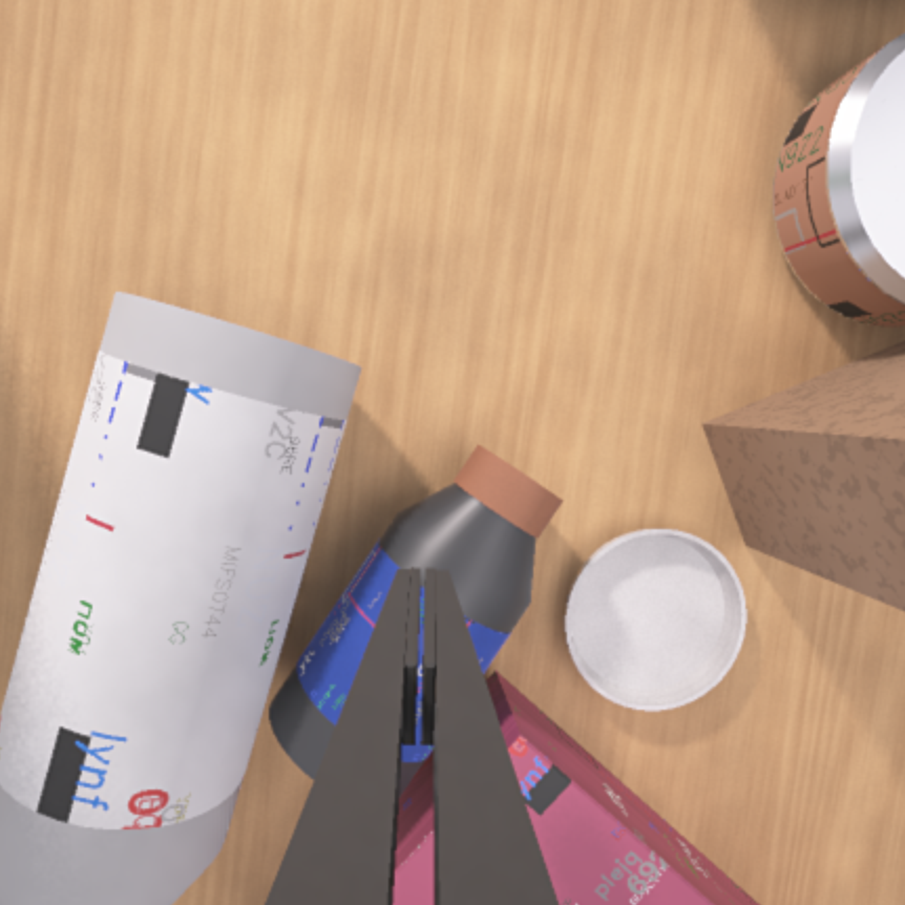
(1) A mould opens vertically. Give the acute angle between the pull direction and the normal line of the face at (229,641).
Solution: 42 deg
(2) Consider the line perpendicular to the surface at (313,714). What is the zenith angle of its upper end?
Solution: 37 deg
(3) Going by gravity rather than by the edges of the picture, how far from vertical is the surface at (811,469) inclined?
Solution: 0 deg
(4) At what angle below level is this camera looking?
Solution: 83 deg
